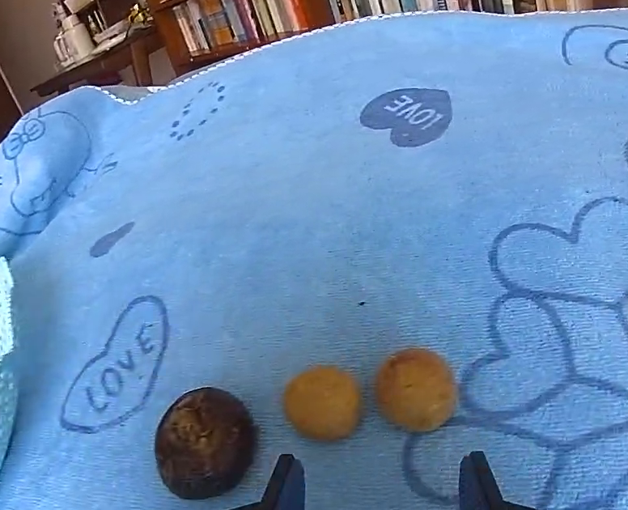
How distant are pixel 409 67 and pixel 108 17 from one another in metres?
2.34

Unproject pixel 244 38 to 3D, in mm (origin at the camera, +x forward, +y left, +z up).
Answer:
(1654, 261, 775)

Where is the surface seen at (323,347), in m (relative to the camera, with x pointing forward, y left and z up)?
(0.196, -0.004, -0.037)

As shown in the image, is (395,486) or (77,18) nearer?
(395,486)

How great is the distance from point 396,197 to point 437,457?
0.14 metres

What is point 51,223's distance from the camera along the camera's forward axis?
37.7 centimetres

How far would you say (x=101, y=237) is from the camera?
33.2cm

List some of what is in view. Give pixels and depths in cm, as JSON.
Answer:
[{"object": "dark round fruit", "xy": [206, 442], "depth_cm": 15.7}]

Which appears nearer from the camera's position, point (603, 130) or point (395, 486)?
point (395, 486)

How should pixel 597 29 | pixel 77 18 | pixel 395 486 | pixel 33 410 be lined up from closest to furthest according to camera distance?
pixel 395 486, pixel 33 410, pixel 597 29, pixel 77 18

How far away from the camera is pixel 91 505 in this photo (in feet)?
0.57

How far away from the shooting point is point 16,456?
8.20 inches

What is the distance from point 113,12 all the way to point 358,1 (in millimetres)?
1507

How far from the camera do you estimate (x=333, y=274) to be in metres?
0.22

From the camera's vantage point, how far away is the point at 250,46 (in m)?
1.61

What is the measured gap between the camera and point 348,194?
266mm

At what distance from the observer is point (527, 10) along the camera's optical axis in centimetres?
96.9

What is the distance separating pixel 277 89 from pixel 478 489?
0.37 m
